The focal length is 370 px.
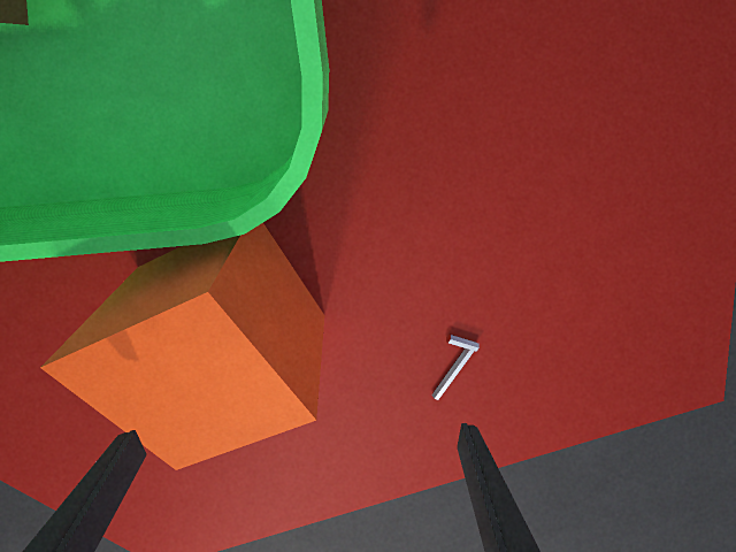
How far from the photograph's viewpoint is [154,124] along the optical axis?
11.5cm

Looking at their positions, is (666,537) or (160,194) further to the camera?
(666,537)

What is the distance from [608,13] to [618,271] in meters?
0.10

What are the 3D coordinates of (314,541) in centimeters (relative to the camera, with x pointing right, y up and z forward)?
(-3.9, -19.2, 26.6)

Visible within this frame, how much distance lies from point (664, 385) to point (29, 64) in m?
0.30

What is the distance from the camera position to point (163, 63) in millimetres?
107

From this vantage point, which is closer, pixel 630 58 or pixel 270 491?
pixel 630 58

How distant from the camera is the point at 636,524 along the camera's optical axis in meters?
0.28

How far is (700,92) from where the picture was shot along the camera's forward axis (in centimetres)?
12.2

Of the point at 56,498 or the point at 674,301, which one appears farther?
the point at 56,498

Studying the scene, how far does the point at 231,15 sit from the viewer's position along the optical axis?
0.335ft

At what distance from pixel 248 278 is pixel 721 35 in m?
0.16

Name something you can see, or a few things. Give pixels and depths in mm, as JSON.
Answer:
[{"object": "hex key", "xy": [458, 362], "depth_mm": 176}, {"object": "block", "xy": [201, 350], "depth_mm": 98}]

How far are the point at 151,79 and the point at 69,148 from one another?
0.04 m

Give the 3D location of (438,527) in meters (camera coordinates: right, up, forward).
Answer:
(0.051, -0.181, 0.265)

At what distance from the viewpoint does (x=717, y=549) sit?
31.0cm

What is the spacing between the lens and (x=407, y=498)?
243 mm

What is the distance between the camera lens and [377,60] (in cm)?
11.2
